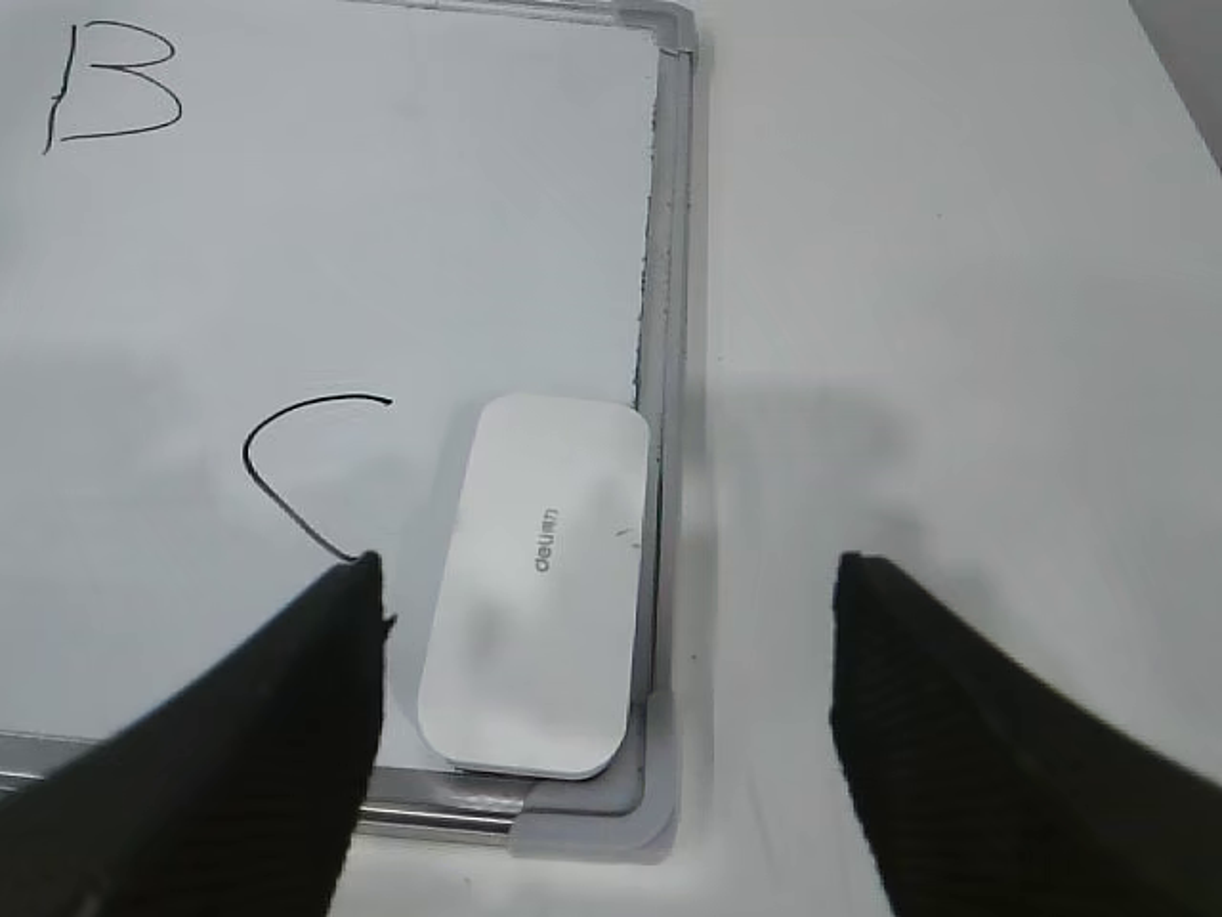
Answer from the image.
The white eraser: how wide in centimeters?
Roughly 6.0 centimetres
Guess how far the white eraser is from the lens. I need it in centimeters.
Roughly 28.9 centimetres
